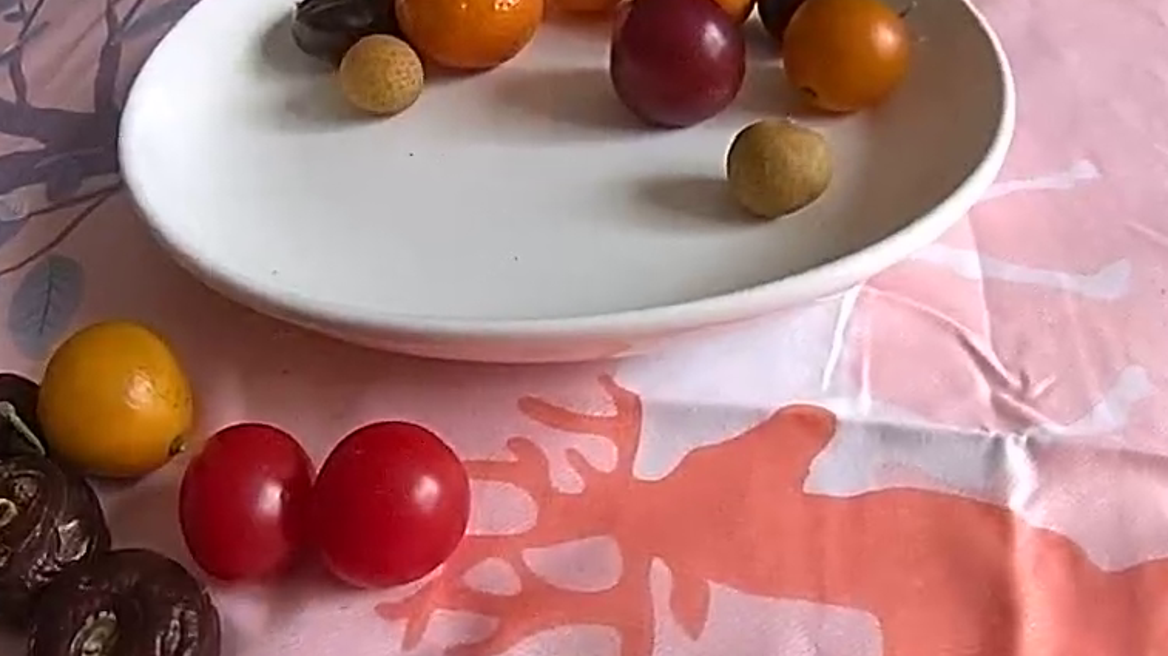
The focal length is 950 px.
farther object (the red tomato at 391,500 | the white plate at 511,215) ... The white plate.
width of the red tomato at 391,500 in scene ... 30 mm.
